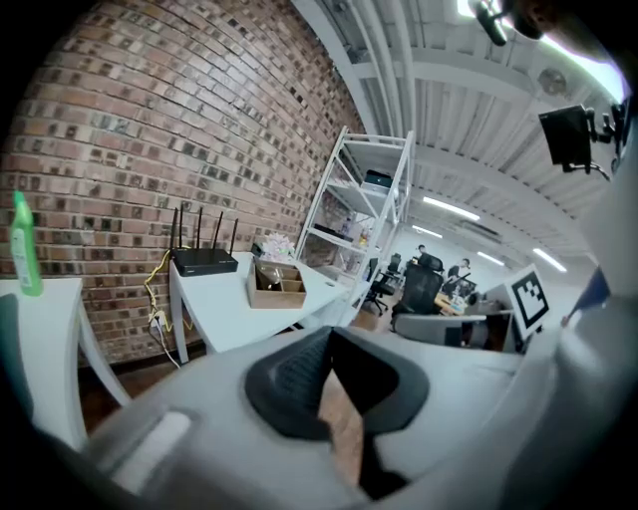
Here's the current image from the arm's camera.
Camera-to-spot at <334, 174> range?
Answer:
133.2 cm.
The smooth white table @ <213, 302> is how far from the camera?
Answer:
38.1 cm.
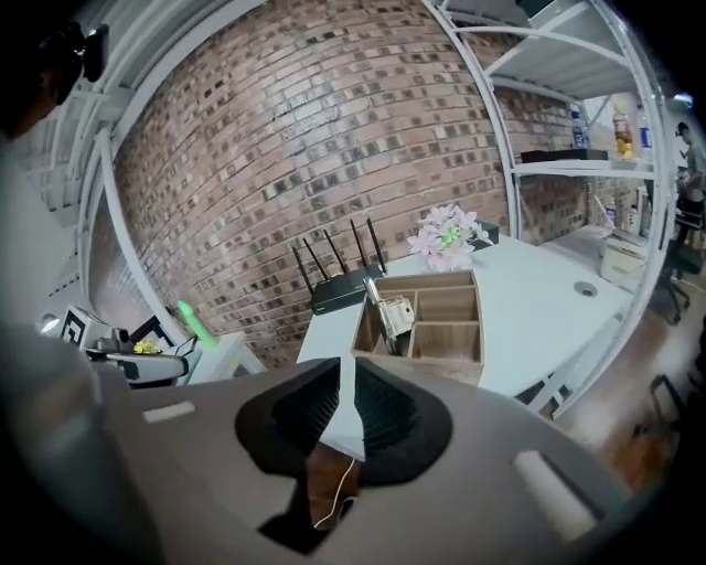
Camera-to-wooden container @ <436, 365> range?
Answer:
18.9 cm.
The spot at <398, 241> is how far from the camera?
Answer:
66.6 cm.
